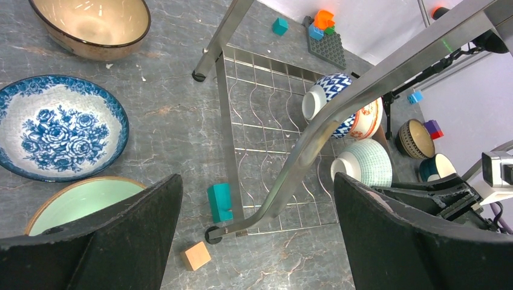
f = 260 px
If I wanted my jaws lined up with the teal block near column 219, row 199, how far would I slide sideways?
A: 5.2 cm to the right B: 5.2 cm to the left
B: 5.2 cm to the left
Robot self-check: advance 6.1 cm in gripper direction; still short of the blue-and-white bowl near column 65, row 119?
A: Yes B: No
A: Yes
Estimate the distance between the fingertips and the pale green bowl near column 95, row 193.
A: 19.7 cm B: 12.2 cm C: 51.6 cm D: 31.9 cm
A: 19.7 cm
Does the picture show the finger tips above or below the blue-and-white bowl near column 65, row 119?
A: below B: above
A: below
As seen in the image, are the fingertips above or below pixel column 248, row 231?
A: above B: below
A: above
